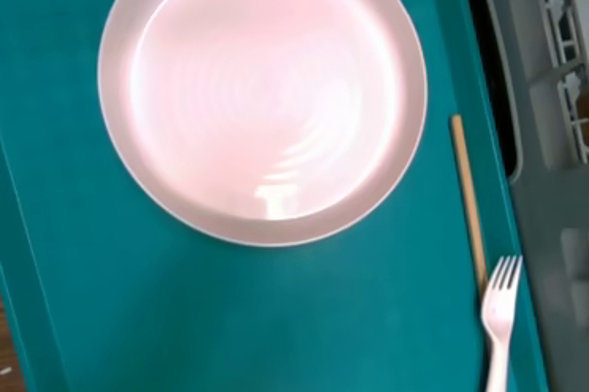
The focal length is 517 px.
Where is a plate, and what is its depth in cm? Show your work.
Pixel: (261, 99)
Edges: (102, 105), (426, 105)
Apparent size = 426 - 102 = 324 px
True size ≈ 18.5 cm
Distance = focal length * true size / apparent size = 517 * 18.5 / 324 = 29.5 cm
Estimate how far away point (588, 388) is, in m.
0.308
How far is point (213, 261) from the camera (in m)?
0.310
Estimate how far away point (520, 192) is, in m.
0.324
